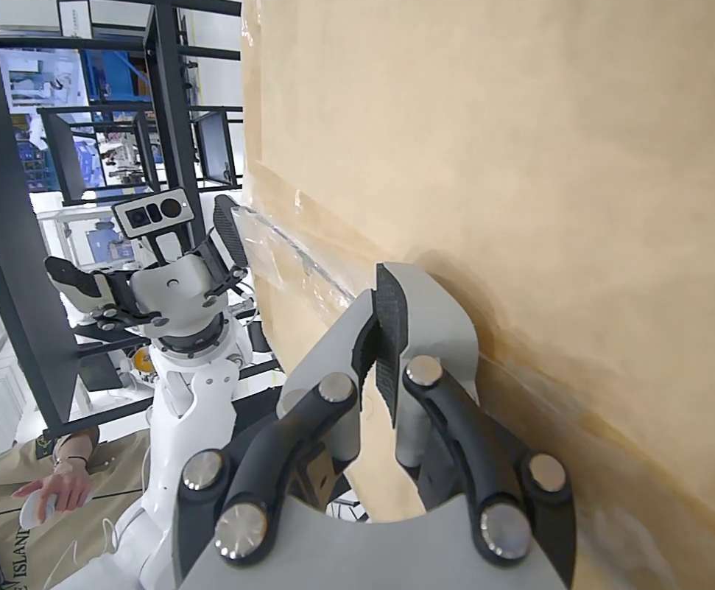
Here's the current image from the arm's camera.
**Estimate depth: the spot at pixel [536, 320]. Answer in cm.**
Estimated at 9.6 cm.

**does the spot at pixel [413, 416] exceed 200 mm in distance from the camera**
no

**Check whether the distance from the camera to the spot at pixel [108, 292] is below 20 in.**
yes

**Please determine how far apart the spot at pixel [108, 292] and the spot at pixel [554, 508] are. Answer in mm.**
Roughly 293 mm.

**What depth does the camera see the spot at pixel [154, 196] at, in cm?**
I'd say 34.0 cm.

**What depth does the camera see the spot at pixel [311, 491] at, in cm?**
About 8.1 cm from the camera.

